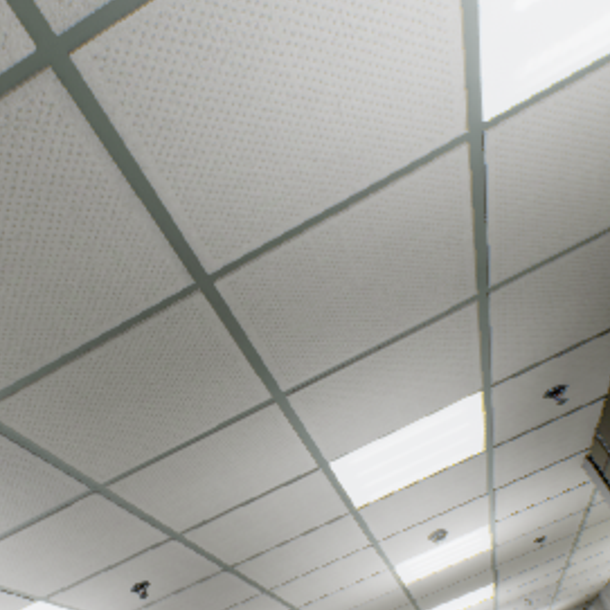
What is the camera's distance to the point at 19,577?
378cm

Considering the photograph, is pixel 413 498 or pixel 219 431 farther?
pixel 413 498

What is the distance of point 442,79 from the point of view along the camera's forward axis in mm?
2368

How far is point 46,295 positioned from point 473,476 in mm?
3987

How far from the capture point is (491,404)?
447cm

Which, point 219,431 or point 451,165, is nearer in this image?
point 451,165

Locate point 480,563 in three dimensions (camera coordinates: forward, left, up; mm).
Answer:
(7990, -1909, -2893)

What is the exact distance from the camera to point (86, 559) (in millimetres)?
3948

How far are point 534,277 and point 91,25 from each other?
236 centimetres

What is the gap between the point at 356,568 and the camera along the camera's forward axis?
6.30m

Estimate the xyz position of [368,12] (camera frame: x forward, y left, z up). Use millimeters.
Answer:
(2079, -136, 722)

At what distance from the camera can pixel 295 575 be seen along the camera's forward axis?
578cm

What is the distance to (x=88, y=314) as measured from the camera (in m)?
2.43

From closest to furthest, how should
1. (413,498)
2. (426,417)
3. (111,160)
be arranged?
1. (111,160)
2. (426,417)
3. (413,498)

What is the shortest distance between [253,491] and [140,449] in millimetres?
1082

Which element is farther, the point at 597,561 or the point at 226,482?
the point at 597,561

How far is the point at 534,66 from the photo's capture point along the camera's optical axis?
8.20 feet

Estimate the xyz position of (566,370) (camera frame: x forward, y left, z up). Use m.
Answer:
(4.50, -1.48, -0.43)

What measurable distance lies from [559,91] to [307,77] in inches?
37.2

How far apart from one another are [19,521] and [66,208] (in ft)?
6.41

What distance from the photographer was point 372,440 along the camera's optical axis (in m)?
4.21

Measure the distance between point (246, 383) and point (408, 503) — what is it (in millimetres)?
2659

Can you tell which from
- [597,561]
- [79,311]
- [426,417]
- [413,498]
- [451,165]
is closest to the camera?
[79,311]
